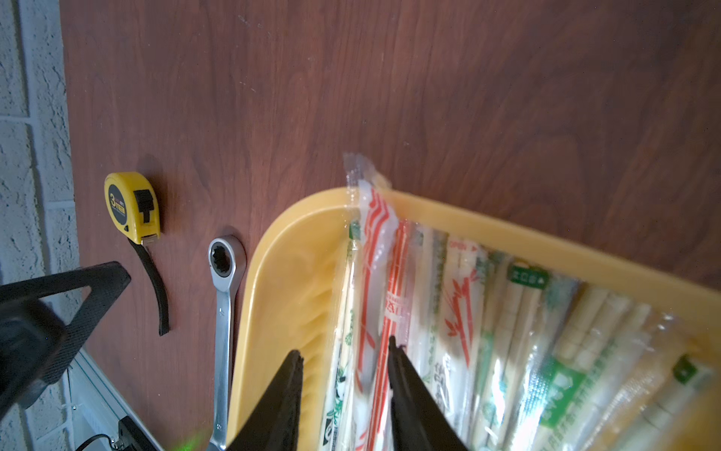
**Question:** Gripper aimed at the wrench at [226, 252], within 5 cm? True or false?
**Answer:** False

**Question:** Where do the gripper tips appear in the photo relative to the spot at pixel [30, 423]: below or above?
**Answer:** Above

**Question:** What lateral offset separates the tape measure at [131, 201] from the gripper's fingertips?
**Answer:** 18.4 cm left

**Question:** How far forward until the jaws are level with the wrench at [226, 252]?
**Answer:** 10.4 cm

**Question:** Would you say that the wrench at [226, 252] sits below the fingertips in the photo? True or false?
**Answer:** False

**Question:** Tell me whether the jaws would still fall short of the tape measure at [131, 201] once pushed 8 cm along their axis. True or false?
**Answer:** True

